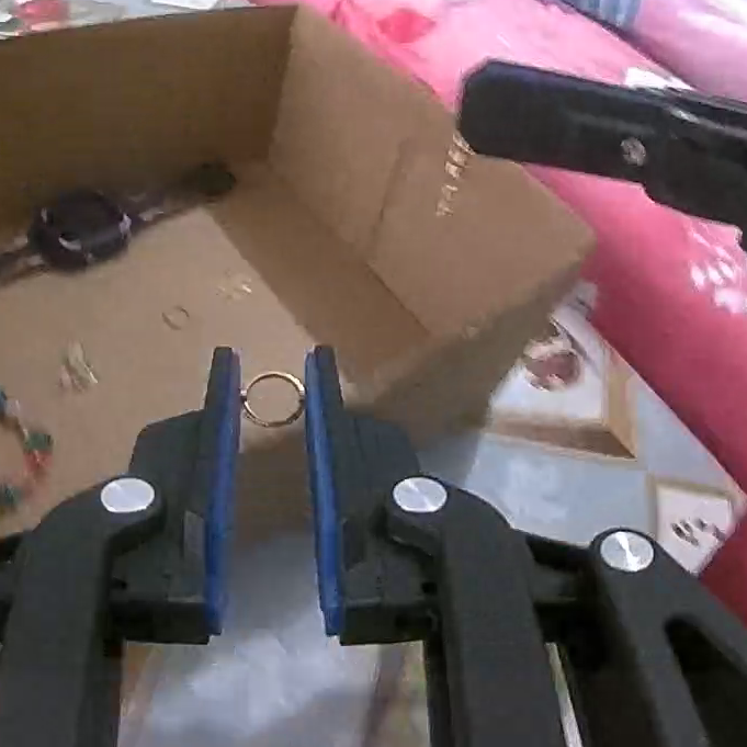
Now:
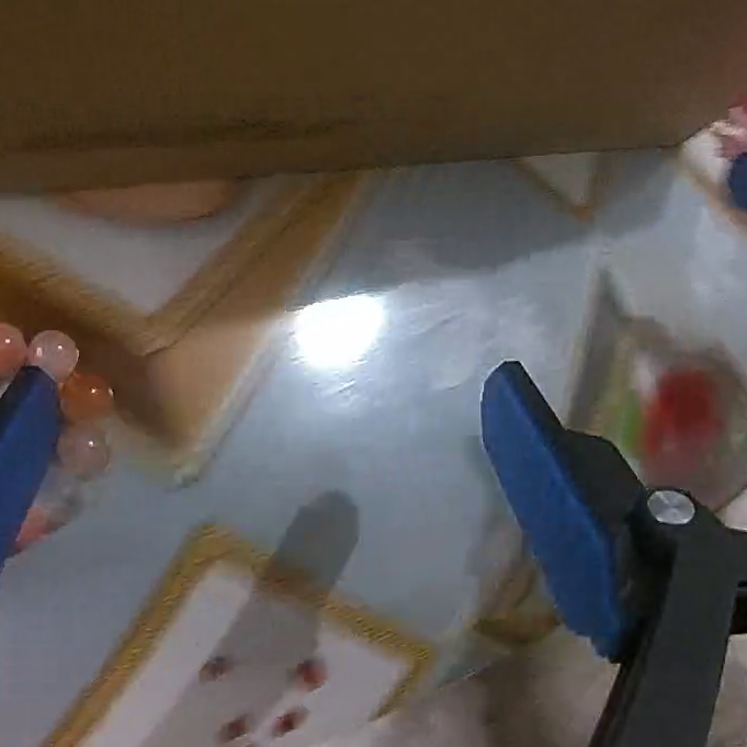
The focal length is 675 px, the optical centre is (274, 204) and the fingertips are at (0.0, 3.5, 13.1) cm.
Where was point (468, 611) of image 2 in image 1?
out of view
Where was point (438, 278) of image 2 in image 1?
[237, 648]
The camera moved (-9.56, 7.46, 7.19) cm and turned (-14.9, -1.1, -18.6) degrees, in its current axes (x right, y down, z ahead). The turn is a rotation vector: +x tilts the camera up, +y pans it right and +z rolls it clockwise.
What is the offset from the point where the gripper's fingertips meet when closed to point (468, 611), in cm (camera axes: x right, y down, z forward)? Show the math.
In image 1: out of view, so can't triangulate
Depth by eye ≈ 13.1 cm
Right of the camera ≈ 4.5 cm
Down from the camera ≈ 9.4 cm
Offset = (right, down, depth) − fingertips = (4.5, 9.4, 13.1) − (0.0, 3.5, 13.1) = (4.5, 5.9, 0.0) cm
Between the fingers? no
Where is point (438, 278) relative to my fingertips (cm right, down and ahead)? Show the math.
In image 1: (237, 648)
Lens distortion: too large to triangulate
Depth by eye ≈ 17.3 cm
Right of the camera = (x − centre x) × depth / focal length = (438 − 274) × 17.3 / 675 = 4.2 cm
Down from the camera = (y − centre y) × depth / focal length = (278 − 204) × 17.3 / 675 = 1.9 cm
Offset = (right, down, depth) − fingertips = (4.2, 1.9, 17.3) − (0.0, 3.5, 13.1) = (4.2, -1.6, 4.2) cm
Between the fingers? no
